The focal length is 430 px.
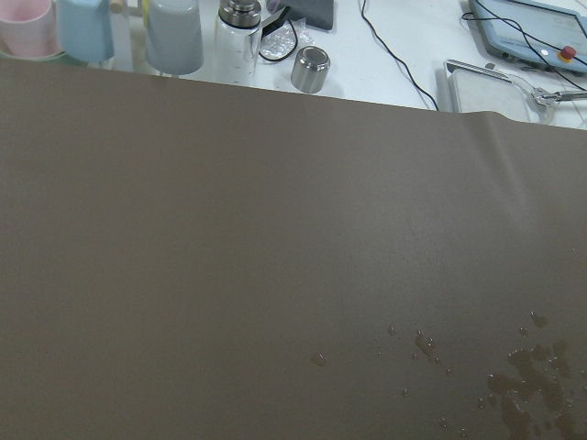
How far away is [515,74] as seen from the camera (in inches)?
34.45

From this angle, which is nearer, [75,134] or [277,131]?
[75,134]

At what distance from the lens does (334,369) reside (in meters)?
0.376

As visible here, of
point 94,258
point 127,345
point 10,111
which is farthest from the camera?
point 10,111

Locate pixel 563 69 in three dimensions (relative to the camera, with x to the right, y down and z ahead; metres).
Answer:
(0.571, -0.325, 0.899)

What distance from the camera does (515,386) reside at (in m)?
0.410

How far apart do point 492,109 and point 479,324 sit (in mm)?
456

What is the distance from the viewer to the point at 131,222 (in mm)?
400

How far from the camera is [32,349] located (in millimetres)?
327

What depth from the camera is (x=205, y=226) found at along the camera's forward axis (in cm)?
41.6

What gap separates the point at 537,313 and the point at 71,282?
463mm

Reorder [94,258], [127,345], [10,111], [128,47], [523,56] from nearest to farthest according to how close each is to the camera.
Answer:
[127,345]
[94,258]
[10,111]
[128,47]
[523,56]

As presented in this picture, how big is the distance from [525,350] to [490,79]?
0.549m

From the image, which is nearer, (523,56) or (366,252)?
(366,252)

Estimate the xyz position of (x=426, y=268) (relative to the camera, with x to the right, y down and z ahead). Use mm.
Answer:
(140, 49, 454)

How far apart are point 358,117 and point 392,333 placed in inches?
10.95

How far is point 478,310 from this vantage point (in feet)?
1.455

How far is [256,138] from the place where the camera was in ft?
1.603

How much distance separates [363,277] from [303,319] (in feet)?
0.263

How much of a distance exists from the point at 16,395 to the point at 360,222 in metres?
0.340

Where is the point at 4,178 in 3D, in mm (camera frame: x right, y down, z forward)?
(-267, -41, 392)

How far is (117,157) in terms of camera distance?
432 mm
